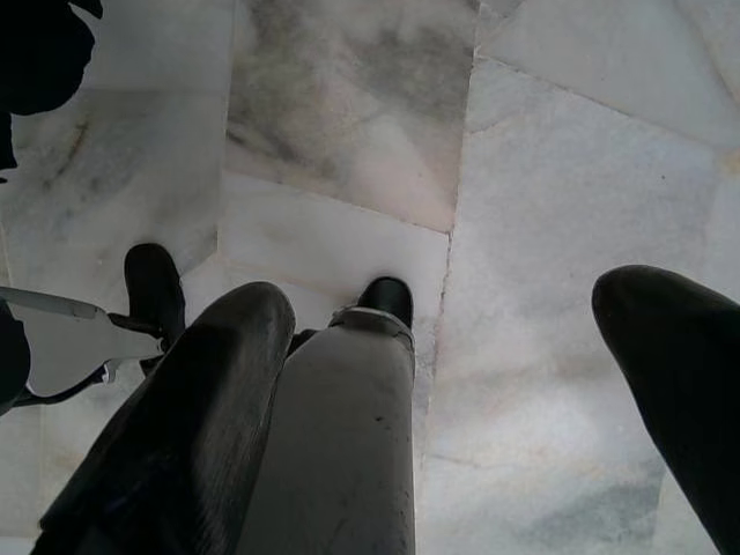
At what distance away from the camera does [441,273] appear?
60.0 cm

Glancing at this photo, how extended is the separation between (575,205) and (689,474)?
0.562 metres

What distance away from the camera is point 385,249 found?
601mm

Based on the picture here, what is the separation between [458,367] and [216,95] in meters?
0.471

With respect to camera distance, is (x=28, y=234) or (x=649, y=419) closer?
(x=649, y=419)

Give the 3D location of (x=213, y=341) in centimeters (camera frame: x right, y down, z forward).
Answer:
(-2.5, 1.1, 7.2)

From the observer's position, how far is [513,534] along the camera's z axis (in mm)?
635

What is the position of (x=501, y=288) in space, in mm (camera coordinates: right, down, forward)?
(165, 20, 598)

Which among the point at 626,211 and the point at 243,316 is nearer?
the point at 243,316

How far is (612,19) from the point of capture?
1.840ft

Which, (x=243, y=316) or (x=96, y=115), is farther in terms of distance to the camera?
(x=96, y=115)

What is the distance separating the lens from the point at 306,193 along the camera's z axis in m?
0.600

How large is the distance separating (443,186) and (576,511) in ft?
1.547

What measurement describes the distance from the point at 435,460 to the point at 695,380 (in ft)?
1.982

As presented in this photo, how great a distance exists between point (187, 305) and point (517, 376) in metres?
0.448

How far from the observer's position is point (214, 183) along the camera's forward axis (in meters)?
0.605

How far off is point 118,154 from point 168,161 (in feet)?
0.223

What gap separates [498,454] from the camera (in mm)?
621

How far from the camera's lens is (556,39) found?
1.858ft

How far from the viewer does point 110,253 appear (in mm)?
624

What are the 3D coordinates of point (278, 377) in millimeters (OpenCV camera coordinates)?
(-20, 21, 96)
